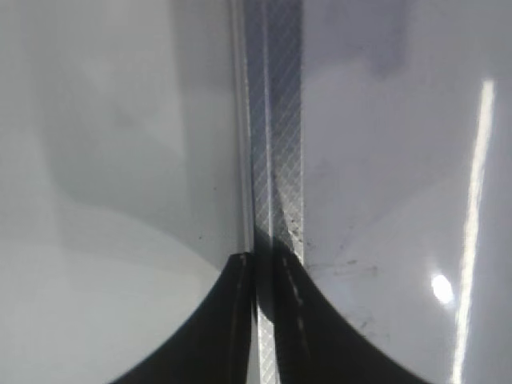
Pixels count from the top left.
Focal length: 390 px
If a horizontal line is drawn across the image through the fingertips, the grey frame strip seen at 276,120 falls above it.
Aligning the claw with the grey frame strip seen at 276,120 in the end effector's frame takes 0.3 centimeters to the right and 5.0 centimeters up.
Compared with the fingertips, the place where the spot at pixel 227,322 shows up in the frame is lower.
